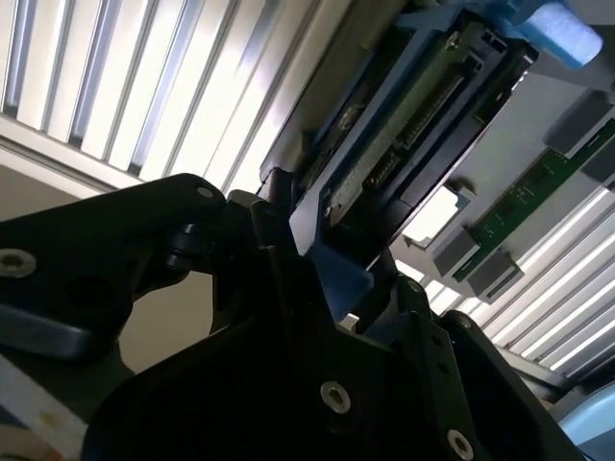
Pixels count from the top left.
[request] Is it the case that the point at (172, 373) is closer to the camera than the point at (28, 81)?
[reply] Yes.
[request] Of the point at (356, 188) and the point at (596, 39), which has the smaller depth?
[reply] The point at (596, 39).
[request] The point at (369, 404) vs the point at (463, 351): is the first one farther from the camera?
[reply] No.
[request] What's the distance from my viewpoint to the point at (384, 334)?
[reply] 4.0 inches.
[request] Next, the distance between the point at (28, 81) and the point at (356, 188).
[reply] 9.2 inches.
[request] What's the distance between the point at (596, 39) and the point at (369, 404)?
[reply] 3.2 inches.
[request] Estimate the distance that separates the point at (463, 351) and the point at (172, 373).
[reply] 3.0 inches.
